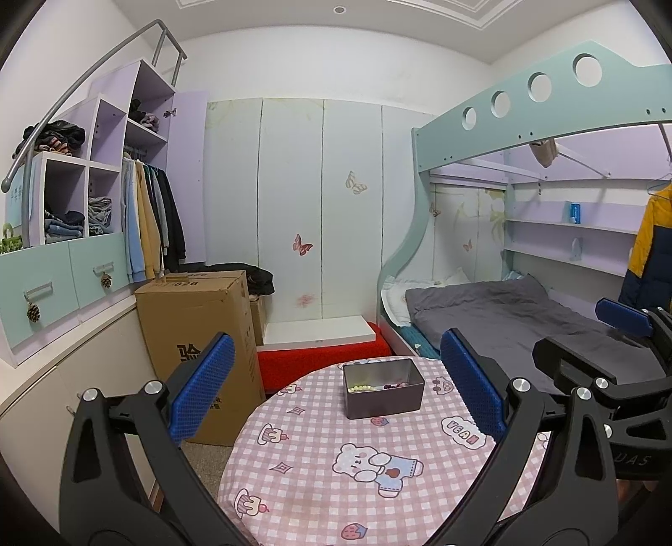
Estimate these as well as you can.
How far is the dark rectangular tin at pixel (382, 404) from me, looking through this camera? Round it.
0.4 meters.
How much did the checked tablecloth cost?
The photo can't show what the tablecloth cost, so I can't tell.
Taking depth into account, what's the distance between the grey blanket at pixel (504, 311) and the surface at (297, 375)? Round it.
1.2 meters.
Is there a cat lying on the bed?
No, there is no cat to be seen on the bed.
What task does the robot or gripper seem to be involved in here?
It seems to be handling small items in the grey box on the table, though the grippers aren't holding anything yet.
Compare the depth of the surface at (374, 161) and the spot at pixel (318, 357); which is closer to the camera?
The spot at pixel (318, 357).
